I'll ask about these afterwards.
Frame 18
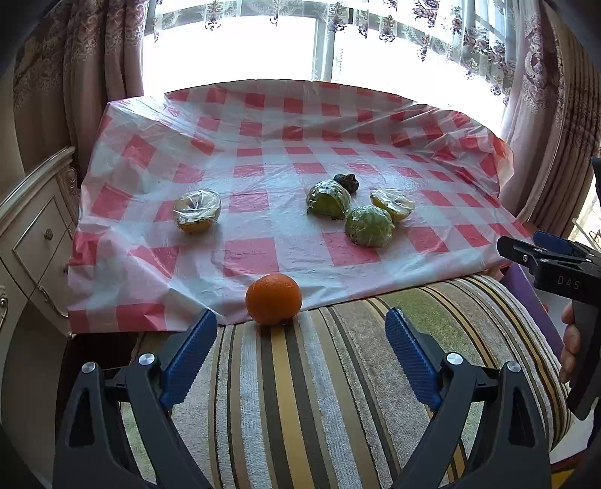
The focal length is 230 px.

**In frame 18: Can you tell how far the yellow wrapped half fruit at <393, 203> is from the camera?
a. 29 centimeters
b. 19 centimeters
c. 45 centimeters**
a

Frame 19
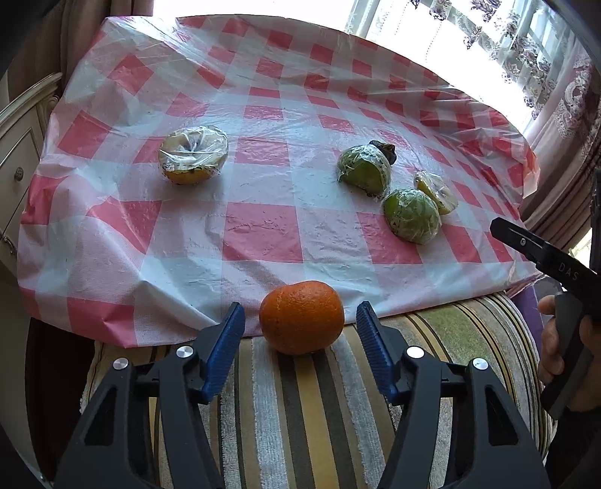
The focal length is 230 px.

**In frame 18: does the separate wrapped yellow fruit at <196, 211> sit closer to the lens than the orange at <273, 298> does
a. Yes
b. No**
b

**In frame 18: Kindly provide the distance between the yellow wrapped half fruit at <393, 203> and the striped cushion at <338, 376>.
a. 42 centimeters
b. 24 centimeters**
b

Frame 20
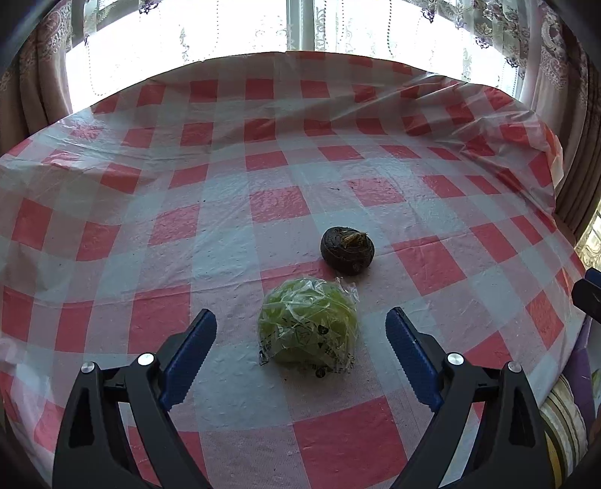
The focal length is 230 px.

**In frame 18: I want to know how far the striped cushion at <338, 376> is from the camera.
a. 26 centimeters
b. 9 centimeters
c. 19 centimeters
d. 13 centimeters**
d

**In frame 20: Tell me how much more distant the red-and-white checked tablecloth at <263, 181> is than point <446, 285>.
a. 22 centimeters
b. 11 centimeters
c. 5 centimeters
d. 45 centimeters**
b

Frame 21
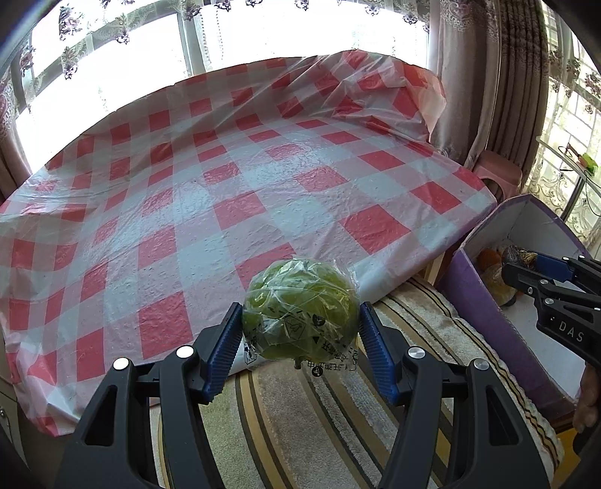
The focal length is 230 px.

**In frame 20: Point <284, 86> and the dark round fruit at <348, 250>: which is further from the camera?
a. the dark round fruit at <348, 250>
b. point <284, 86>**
b

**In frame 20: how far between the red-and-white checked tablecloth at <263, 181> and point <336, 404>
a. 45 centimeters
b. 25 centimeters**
b

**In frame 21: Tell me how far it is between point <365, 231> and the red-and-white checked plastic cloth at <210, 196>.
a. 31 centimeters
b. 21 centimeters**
b

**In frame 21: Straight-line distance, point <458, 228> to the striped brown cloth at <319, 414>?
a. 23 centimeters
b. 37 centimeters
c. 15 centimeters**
a

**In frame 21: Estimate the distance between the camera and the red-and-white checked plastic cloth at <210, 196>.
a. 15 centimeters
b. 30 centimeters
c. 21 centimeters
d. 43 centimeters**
b

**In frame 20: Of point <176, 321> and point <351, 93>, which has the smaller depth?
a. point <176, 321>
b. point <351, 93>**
a

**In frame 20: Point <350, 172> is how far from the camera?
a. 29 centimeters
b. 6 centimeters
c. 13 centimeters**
a

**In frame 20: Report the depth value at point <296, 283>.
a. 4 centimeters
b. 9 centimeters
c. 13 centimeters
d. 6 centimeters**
c

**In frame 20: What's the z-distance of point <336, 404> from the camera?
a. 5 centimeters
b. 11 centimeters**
b

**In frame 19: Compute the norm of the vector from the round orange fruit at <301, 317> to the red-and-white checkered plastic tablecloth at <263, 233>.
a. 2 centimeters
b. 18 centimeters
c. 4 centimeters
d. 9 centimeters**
d

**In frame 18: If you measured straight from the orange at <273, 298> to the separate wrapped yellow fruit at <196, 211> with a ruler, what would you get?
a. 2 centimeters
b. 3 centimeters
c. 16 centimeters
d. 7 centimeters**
c

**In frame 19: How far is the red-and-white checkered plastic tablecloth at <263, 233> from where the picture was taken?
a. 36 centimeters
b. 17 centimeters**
b

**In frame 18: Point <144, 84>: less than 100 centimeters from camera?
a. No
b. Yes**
b

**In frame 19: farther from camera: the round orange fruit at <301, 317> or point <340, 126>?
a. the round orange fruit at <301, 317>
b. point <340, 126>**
b

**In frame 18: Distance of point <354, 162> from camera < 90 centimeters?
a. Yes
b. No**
a

